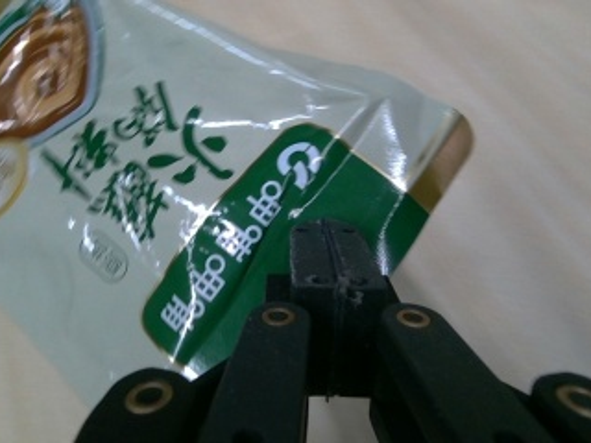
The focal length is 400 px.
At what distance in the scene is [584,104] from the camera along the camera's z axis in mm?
121

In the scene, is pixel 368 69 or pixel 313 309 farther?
pixel 368 69

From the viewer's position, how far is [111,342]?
0.390 feet

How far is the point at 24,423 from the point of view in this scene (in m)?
0.116

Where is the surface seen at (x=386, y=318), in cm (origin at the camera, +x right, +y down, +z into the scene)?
(1.6, 1.7, 7.0)

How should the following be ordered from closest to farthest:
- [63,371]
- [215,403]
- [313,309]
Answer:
[215,403], [313,309], [63,371]

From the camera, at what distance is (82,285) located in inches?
4.92

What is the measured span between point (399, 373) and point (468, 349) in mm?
11

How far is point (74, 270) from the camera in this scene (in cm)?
12.7

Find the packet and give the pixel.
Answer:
(170, 176)

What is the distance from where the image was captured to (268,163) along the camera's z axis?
0.333ft

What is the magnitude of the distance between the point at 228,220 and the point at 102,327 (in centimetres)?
5.8

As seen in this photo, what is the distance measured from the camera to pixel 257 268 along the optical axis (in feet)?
0.317

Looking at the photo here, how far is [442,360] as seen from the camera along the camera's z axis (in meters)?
0.059

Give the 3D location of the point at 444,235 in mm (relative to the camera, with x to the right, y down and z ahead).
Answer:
(42, 4, 115)

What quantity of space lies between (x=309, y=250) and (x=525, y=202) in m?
0.069

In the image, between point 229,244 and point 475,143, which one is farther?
point 475,143

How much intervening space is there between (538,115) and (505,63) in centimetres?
2.0
